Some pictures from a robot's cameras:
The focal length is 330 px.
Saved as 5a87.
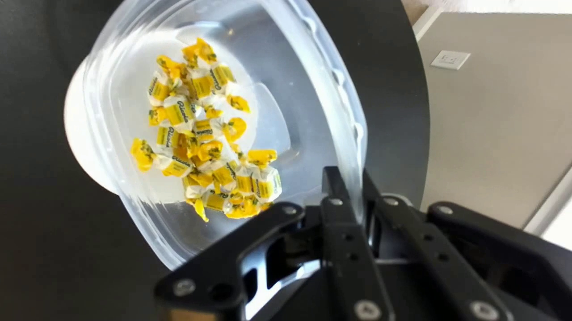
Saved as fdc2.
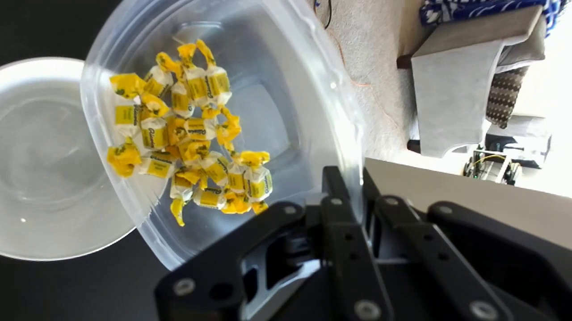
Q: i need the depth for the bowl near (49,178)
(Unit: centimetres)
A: 33
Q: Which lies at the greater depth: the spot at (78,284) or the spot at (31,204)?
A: spot at (78,284)
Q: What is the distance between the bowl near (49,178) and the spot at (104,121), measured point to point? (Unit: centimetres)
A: 16
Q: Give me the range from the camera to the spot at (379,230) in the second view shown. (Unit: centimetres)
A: 13
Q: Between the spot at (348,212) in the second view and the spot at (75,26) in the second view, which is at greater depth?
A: spot at (75,26) in the second view
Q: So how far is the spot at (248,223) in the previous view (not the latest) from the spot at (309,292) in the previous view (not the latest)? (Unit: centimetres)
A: 4
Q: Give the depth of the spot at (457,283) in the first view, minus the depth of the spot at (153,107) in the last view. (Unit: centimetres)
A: -12
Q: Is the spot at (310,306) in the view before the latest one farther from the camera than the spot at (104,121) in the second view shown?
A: No.
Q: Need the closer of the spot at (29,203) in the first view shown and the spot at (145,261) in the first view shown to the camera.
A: spot at (29,203) in the first view shown
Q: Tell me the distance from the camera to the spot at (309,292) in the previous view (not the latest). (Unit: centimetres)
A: 9
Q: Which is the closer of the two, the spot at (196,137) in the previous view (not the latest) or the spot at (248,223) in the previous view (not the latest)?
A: spot at (248,223) in the previous view (not the latest)
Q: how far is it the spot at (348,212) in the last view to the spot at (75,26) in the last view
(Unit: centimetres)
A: 35
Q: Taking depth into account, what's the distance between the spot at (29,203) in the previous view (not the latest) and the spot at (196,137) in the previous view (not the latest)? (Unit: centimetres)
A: 25
